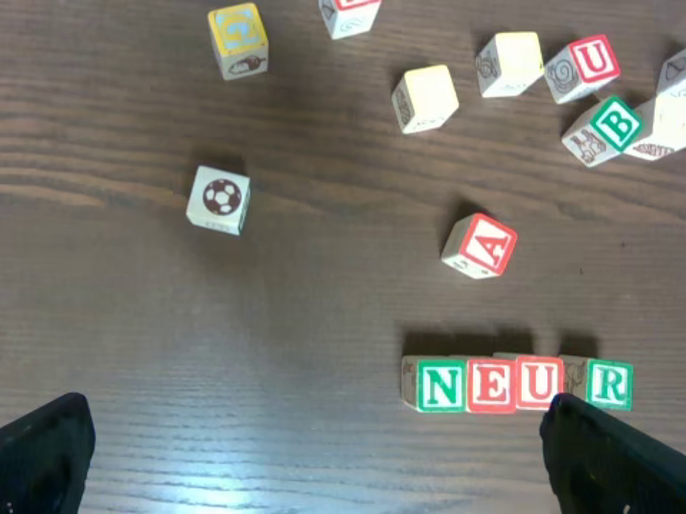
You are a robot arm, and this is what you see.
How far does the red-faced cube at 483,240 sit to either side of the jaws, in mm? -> 103 right
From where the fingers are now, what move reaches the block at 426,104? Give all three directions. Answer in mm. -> 70 right, 31 up and 228 forward
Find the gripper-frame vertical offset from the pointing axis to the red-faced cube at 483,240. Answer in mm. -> 42 down
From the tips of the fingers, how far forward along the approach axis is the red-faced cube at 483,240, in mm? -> 185
